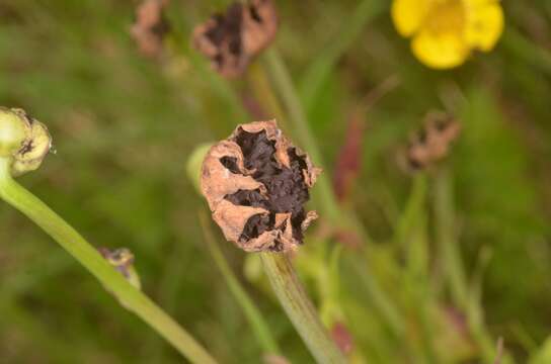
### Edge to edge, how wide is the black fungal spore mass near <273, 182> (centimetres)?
~0.7 centimetres

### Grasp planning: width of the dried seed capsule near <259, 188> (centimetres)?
~1.0 centimetres

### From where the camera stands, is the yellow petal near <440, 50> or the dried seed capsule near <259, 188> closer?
the dried seed capsule

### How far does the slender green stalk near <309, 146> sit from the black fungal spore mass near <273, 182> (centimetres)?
~4.9 centimetres

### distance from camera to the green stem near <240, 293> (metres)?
~0.149 metres

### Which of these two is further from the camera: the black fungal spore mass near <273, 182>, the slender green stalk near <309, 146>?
the slender green stalk

